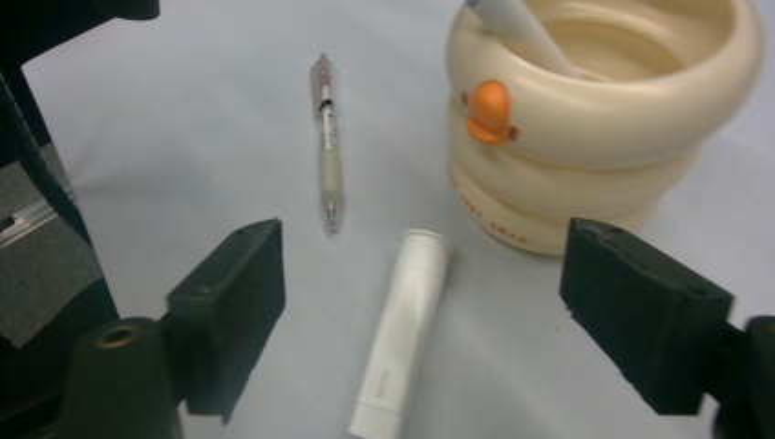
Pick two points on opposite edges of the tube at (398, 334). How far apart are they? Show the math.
Real size ≈ 2.1 cm
Opposite edges: (377, 329), (425, 342)
Size in pixels = √((425 − 377)² + (342 − 329)²) = 50 px
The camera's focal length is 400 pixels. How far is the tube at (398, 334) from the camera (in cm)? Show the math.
Depth = focal length × real size ÷ size in pixels = 400 × 2.1 ÷ 50 = 16.8 cm
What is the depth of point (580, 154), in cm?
12.4
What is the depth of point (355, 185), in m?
0.232
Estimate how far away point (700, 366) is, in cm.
6.6
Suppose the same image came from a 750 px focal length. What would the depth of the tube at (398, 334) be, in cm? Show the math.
Depth = focal length × real size ÷ size in pixels = 750 × 2.1 ÷ 50 = 31.5 cm
